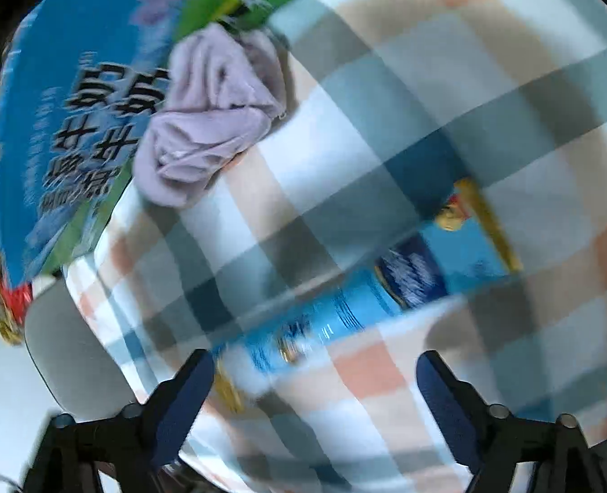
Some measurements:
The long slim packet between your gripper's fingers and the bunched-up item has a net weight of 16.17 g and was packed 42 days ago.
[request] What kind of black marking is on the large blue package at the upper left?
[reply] Writing
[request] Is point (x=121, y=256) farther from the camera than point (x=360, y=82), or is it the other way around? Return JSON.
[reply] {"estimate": "point (x=121, y=256)"}
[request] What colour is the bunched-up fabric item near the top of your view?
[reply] Pale purple
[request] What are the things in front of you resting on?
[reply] They are resting on a checked cloth.
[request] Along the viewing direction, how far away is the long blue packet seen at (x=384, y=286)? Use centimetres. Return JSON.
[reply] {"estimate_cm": 9.8}
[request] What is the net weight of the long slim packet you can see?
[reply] 16.17 g
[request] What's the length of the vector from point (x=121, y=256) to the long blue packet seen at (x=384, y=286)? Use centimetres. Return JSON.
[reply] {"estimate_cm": 22.6}
